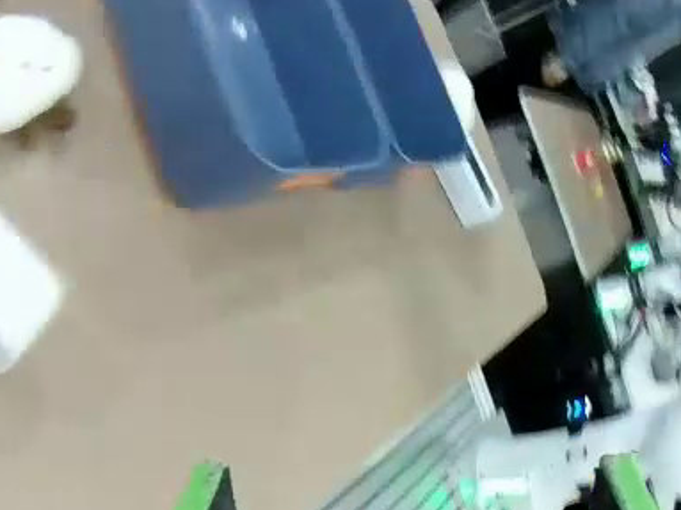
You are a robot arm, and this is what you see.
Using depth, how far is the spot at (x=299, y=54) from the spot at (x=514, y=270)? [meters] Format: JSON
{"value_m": 0.551}
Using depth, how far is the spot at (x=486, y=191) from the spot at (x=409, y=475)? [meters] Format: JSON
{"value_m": 0.419}
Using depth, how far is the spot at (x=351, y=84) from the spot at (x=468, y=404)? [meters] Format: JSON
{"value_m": 0.646}
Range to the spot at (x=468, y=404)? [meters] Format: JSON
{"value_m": 1.043}
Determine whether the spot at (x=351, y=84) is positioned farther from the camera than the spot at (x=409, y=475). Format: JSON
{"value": false}
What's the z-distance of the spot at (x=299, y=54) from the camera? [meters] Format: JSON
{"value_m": 0.612}
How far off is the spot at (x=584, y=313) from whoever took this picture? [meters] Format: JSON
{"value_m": 1.929}
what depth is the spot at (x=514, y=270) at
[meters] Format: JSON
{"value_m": 1.003}
